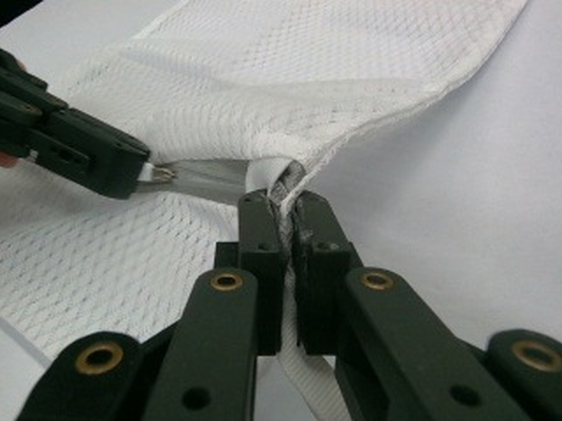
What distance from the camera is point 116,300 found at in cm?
15.6

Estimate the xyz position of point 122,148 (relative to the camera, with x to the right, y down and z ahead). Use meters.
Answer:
(-0.064, -0.025, 0.151)

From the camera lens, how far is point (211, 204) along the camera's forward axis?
16.3cm

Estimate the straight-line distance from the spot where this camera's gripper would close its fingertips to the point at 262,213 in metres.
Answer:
0.02

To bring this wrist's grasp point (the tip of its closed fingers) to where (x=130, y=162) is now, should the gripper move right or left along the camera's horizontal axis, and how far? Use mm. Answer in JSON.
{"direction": "left", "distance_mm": 64}

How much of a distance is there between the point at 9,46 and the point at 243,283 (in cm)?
50.4

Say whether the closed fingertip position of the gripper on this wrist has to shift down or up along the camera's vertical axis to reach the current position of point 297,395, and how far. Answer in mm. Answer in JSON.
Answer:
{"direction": "down", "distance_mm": 53}

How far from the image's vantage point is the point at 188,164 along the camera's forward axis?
0.17 meters

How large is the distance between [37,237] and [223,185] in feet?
0.35

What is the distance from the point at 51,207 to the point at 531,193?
0.745ft

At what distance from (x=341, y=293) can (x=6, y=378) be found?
0.509 feet

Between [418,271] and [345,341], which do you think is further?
[418,271]

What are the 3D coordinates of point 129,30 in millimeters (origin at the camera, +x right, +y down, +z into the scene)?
(-147, -174, 358)

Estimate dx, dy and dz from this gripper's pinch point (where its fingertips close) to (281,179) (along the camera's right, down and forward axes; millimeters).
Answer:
(-2, -16, 3)

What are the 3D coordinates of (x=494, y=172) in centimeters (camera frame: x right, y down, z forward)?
(8.7, -1.6, 16.2)

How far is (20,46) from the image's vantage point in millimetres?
408

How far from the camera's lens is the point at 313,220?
0.293 feet

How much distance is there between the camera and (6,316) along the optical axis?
166 millimetres

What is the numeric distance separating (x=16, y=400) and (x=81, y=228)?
79 millimetres

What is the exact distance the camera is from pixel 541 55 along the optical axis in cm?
20.1

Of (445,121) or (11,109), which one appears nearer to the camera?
(11,109)

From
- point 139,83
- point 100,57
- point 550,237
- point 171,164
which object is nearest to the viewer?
point 550,237

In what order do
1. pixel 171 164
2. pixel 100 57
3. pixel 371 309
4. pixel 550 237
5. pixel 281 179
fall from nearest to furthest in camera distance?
pixel 371 309
pixel 281 179
pixel 550 237
pixel 171 164
pixel 100 57

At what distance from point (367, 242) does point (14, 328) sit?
158mm

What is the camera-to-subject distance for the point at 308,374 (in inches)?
3.42

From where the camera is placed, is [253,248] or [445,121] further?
[445,121]

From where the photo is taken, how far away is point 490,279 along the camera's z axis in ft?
0.44
